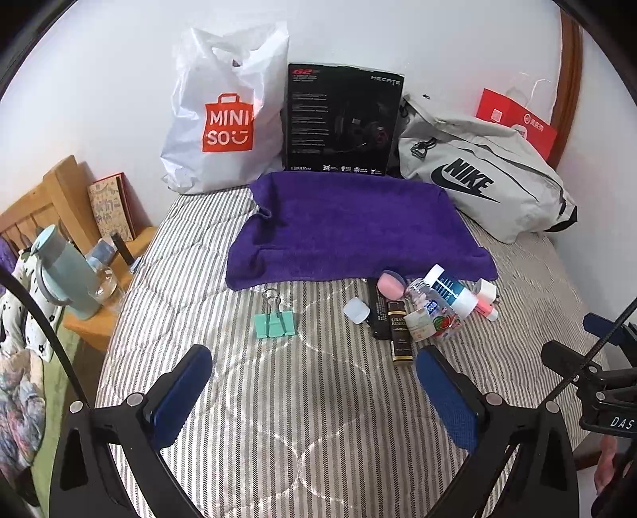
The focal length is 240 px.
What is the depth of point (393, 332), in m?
0.251
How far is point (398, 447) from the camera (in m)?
0.179
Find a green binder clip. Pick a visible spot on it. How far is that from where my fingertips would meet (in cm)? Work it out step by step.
Where the fingertips would meet: pixel (314, 340), depth ≈ 13.1 cm
Green binder clip: pixel (275, 324), depth ≈ 25.0 cm
Forward = object depth − fingertip depth = 25.0 − 13.1 = 11.9 cm
Right of the fingertips ≈ -4.1 cm
Down from the fingertips ≈ 1.5 cm
Distance = √(forward² + right² + down²) = √(11.9² + (-4.1)² + 1.5²) = 12.7 cm
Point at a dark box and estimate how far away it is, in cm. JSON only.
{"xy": [341, 110], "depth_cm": 36.8}
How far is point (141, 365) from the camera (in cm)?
21.4
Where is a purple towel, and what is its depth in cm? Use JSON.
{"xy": [317, 225], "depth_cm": 36.1}
